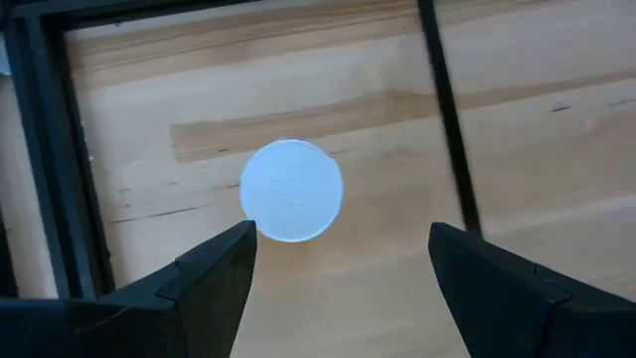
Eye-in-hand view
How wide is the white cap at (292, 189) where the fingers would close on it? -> Approximately 4.6 centimetres.
